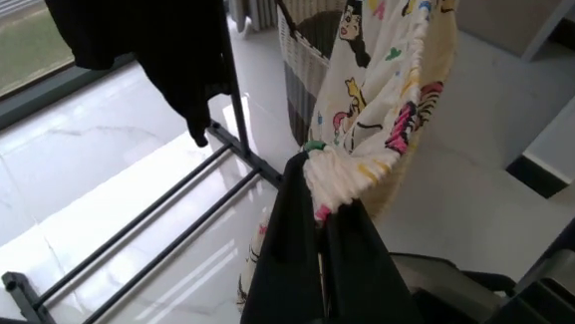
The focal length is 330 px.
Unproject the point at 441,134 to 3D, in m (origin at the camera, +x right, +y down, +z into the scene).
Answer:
(0.533, -0.096, 1.125)

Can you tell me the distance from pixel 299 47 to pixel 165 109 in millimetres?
623

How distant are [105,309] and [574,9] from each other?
1.924 metres

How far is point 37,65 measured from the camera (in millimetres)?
1104

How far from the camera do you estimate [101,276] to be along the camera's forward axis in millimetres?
843

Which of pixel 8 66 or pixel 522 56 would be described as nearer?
pixel 8 66

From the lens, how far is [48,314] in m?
0.785

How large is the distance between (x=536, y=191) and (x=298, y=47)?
0.872m

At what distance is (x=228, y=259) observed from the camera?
0.869 m

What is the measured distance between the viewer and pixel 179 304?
0.806 meters

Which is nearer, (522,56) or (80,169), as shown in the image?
(80,169)

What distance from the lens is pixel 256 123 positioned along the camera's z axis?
44.83 inches

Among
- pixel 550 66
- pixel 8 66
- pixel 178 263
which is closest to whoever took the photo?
pixel 178 263

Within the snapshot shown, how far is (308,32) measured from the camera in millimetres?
1018

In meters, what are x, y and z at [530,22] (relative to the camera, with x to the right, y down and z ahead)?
(0.945, -0.542, 1.274)

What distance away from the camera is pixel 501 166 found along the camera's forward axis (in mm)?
1059

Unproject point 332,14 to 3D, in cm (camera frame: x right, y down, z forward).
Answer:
(14.1, -46.2, 102.5)

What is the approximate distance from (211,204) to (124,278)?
11.81 inches

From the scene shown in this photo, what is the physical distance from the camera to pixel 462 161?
106.8 cm

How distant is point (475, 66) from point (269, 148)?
913mm

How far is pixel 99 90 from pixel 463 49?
145.2cm

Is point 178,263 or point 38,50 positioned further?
point 38,50

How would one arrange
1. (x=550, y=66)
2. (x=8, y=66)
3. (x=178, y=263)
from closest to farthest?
1. (x=178, y=263)
2. (x=8, y=66)
3. (x=550, y=66)
